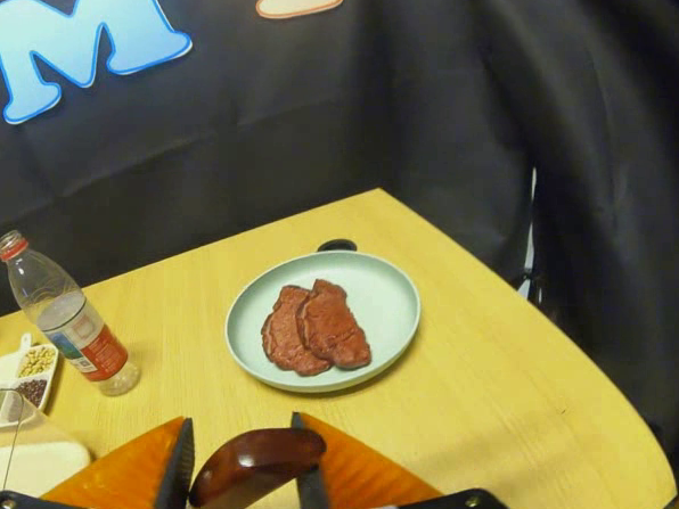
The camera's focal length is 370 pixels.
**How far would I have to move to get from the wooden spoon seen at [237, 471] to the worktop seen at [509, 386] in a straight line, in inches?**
10.3 inches

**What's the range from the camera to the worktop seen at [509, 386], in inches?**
10.6 inches

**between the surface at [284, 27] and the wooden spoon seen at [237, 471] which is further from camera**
The surface at [284, 27]

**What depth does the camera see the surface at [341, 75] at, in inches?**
23.3 inches

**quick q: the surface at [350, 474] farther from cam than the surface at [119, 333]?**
No

